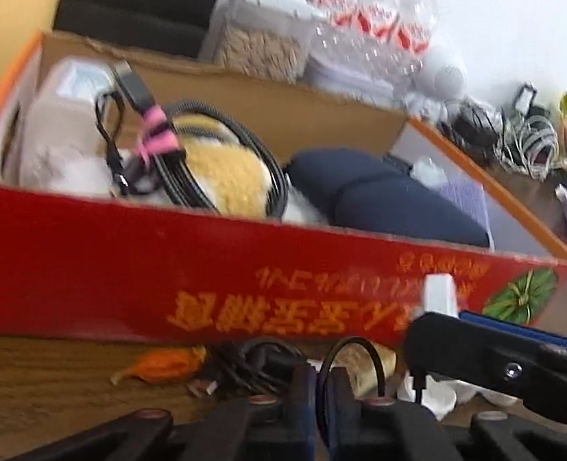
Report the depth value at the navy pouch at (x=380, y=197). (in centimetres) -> 28.8cm
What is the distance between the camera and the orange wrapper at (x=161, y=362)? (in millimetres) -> 196mm
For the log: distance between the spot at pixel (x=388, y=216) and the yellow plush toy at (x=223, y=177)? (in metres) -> 0.092m
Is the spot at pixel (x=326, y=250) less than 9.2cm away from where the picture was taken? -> No
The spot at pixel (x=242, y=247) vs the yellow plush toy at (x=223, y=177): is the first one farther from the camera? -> No
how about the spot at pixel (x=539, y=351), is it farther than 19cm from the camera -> No
